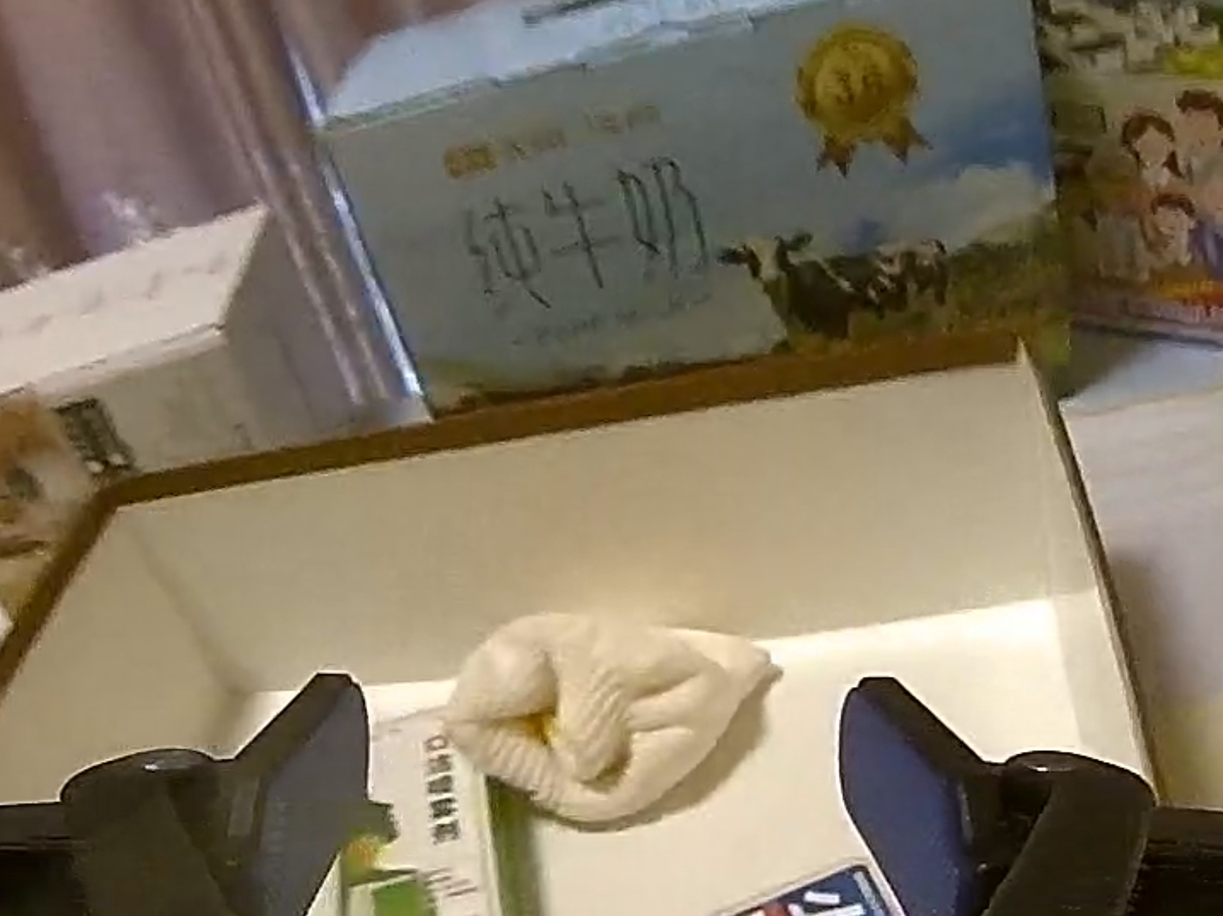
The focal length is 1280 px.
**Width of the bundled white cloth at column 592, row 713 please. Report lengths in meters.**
The bundled white cloth at column 592, row 713: about 0.089 m.

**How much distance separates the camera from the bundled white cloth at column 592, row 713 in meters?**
Maybe 0.397 m.

